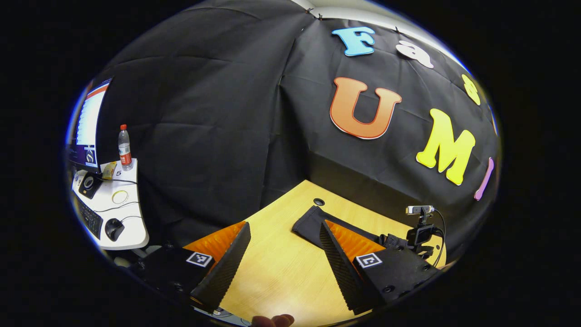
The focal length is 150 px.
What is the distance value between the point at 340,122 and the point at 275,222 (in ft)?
1.718

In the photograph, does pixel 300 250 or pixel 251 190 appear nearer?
pixel 300 250

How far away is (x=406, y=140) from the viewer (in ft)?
1.486

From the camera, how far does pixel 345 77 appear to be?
522mm

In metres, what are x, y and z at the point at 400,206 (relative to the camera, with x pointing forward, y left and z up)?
(0.521, -0.530, -0.213)

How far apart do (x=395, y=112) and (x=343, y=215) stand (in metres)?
0.545

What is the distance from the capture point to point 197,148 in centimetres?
56.8

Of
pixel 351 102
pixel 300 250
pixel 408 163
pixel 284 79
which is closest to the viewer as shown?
pixel 300 250

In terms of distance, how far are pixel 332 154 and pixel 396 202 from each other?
16.28 inches

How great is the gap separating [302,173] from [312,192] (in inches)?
6.63

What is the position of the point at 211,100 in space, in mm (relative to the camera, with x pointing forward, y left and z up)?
(508, 343, 335)

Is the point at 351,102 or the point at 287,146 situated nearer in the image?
the point at 351,102

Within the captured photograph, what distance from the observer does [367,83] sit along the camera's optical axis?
48.1cm

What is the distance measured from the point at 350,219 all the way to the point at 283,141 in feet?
1.761

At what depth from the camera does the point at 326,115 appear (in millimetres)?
610

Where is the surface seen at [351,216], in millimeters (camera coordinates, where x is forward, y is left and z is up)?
(547, -264, -239)

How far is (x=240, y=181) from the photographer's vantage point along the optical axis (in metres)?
0.751

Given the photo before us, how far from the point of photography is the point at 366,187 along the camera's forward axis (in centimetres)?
59.3

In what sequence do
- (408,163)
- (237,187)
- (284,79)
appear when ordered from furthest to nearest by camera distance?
(237,187) → (284,79) → (408,163)

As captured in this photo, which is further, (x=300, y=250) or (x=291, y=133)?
(x=291, y=133)

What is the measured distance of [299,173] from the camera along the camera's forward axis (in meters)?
0.807

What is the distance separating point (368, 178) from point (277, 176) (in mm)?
504

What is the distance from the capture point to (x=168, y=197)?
562mm
